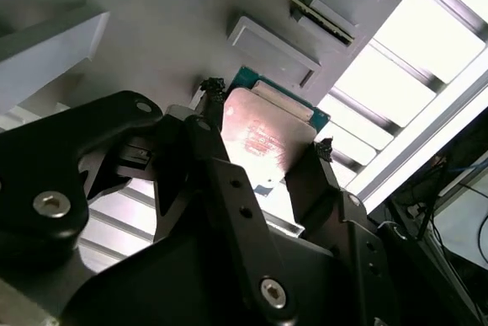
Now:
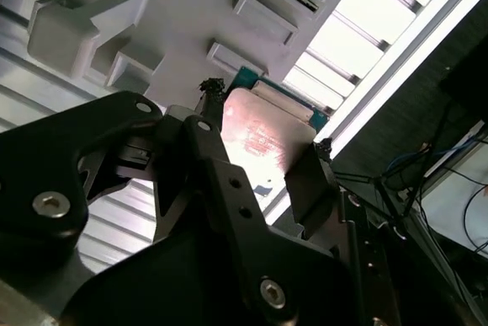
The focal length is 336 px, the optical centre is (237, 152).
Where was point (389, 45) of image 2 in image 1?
[443, 85]
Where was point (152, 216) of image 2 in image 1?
hidden
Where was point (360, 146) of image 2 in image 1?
hidden
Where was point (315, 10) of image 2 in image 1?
[349, 43]
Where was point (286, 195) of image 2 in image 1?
hidden
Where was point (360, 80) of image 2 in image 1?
[400, 129]
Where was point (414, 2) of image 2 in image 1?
[483, 27]
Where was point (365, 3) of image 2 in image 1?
[415, 29]
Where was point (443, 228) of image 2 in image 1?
[456, 247]
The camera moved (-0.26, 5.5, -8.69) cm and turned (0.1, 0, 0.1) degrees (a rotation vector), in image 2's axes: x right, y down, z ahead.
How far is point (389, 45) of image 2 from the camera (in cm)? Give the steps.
Same point in image 1: (443, 85)
Lens distortion: small
With the camera's turn undone = (443, 85) rotated by (-0.1, 0, -0.1) degrees = (443, 85)
Parallax in x = 443 - 389 = 54 px
Pixels from centre = 443 - 237 = 206 px
Depth = (focal length * move right - pixels from centre * move ahead) / parallax = (336 * (-0.26) - 206 * (-8.69)) / 54 = (-87.36 - (-1790.14)) / 54 = 1702.78 / 54 = 31.5 cm
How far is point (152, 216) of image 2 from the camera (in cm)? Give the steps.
Same point in image 1: hidden, so can't triangulate
Depth ~ 43.3 cm
